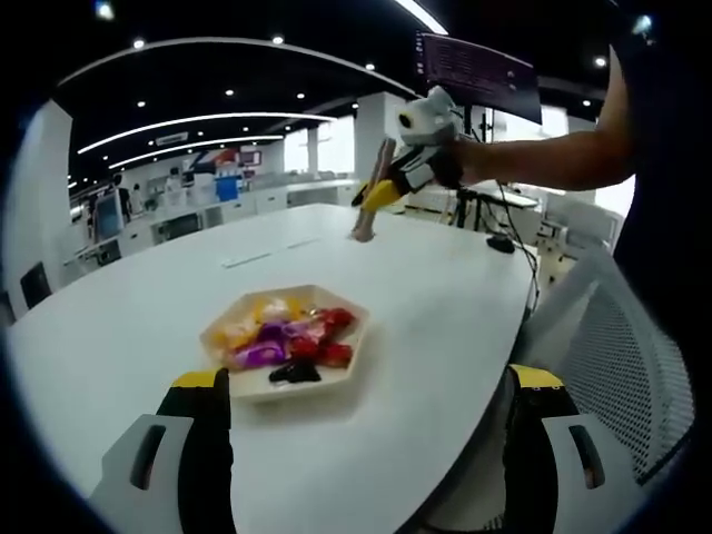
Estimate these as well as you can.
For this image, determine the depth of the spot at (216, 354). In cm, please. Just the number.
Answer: 23
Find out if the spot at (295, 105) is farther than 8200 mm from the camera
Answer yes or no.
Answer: no
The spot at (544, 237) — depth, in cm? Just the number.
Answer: 332
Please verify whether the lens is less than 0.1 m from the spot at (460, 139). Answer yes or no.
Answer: no
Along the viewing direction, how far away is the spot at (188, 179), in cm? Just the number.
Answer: 466
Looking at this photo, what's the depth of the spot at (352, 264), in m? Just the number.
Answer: 0.53
